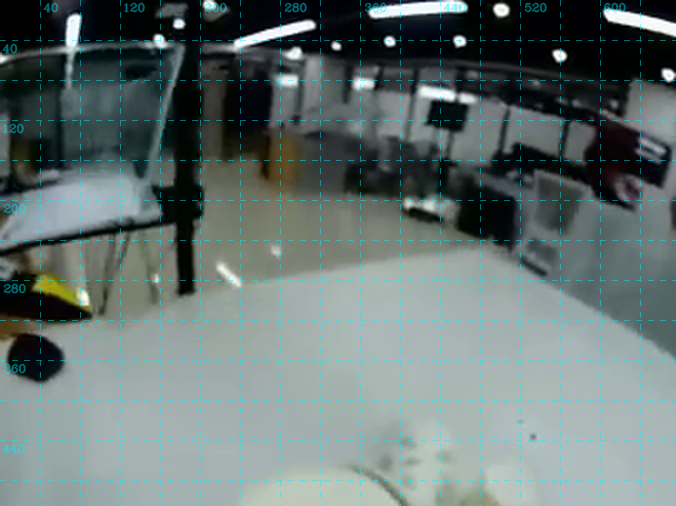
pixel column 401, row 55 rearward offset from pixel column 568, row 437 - 15.3 feet
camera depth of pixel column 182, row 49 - 1.6 feet
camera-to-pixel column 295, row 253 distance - 10.9 feet
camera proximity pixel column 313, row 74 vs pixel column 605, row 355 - Pixel column 605, row 355
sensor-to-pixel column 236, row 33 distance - 17.2 feet
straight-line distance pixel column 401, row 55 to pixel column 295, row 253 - 11.4 feet
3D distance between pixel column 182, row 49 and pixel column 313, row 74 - 17.5 feet
